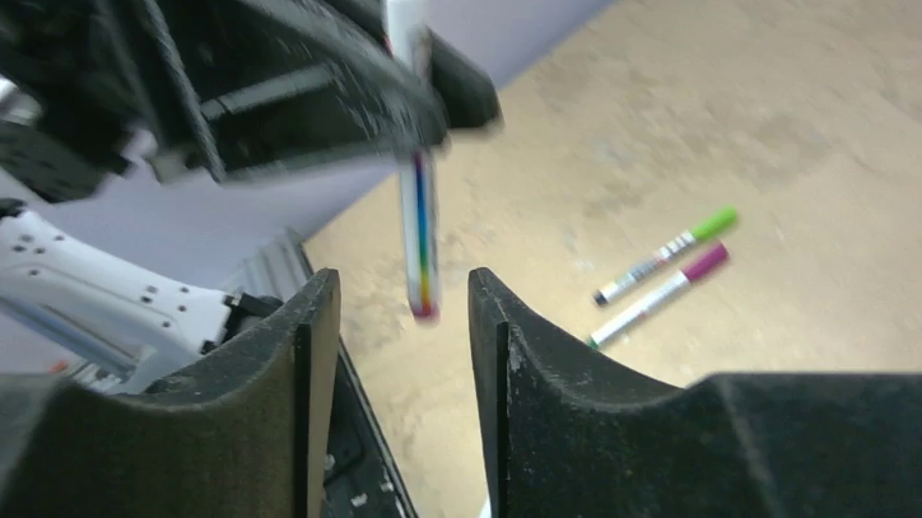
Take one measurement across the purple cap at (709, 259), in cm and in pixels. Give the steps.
Real span: about 3.9 cm
Edge pixels: (687, 276), (725, 248)
Span in the image = sqrt((725 - 687)^2 + (276 - 248)^2) = 47 px
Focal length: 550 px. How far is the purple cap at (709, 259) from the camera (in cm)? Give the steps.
Depth = focal length * real span / span in the image = 550 * 3.9 / 47 = 45.6 cm
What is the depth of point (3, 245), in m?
0.430
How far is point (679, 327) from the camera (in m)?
0.439
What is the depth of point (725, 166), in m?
0.512
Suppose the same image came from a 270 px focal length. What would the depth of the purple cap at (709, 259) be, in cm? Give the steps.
Depth = focal length * real span / span in the image = 270 * 3.9 / 47 = 22.4 cm
